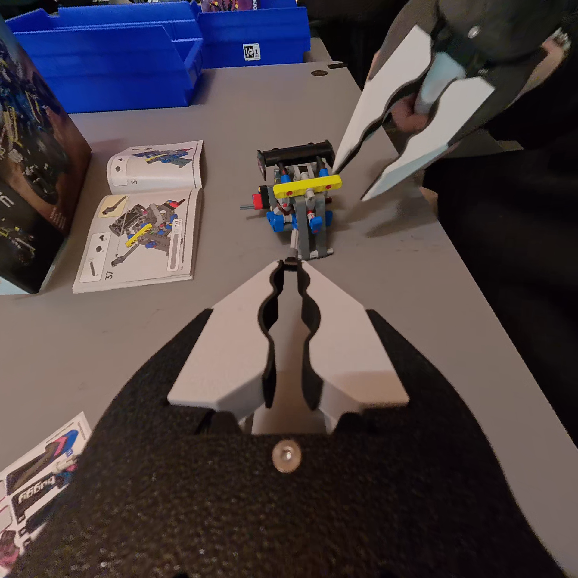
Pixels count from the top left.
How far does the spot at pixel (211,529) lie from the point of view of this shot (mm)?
That's 41 mm.

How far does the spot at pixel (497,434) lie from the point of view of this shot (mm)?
That's 145 mm.

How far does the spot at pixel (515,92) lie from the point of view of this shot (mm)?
That's 158 mm.

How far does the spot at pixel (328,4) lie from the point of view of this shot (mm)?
That's 739 mm.

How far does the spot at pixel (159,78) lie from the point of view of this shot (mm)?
That's 396 mm.

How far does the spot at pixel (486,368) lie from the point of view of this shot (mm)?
That's 166 mm.

